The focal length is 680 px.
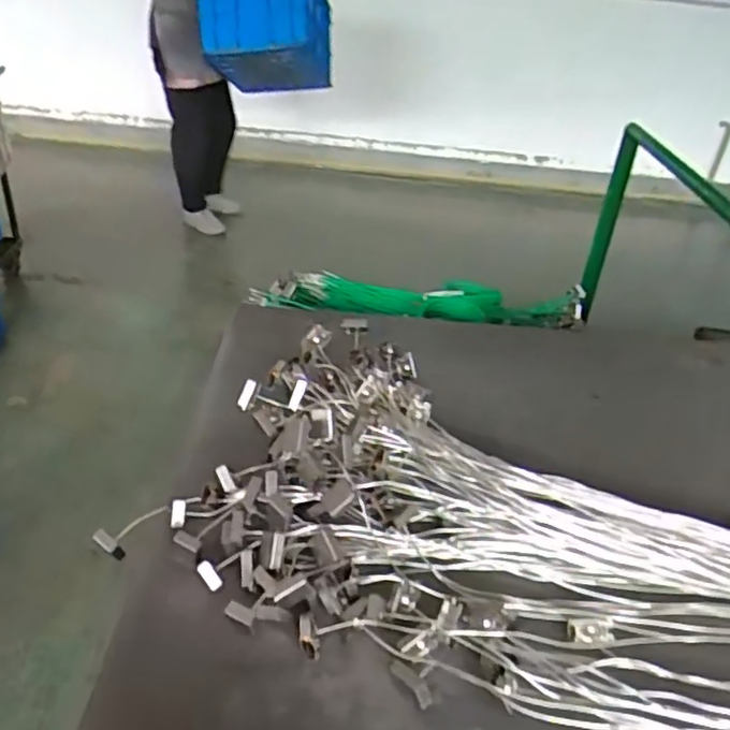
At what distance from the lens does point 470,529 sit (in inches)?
26.77

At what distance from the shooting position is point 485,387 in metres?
0.902

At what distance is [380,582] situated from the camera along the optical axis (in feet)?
2.068

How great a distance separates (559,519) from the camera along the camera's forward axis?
687 mm

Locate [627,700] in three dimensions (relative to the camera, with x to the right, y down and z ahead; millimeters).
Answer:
(205, 262, 532)

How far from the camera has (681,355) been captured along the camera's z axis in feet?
3.345

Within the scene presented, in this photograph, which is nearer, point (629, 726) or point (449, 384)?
point (629, 726)

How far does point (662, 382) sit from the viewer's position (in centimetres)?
99.7

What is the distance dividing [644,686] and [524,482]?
22.2 cm

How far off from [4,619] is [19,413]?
2.344 ft

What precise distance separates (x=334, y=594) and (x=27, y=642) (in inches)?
42.47

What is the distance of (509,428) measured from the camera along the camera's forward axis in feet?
2.944

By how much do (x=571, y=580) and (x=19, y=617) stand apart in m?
1.263

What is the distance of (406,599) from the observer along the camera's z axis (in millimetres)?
613

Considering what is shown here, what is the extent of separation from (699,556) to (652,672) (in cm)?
16.0

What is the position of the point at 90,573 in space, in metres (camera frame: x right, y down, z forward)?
(-0.622, 0.473, 1.543)

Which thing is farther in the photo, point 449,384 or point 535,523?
point 449,384

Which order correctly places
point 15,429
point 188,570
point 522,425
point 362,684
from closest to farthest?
point 362,684, point 188,570, point 522,425, point 15,429

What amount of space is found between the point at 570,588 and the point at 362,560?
0.201m

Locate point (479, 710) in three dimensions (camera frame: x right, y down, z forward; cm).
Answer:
(9.5, 28.7, 56.6)

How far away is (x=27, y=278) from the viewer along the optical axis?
8.352 feet

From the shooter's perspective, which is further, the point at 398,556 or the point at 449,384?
the point at 449,384

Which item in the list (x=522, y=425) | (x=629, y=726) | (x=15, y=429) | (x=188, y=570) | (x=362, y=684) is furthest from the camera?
(x=15, y=429)
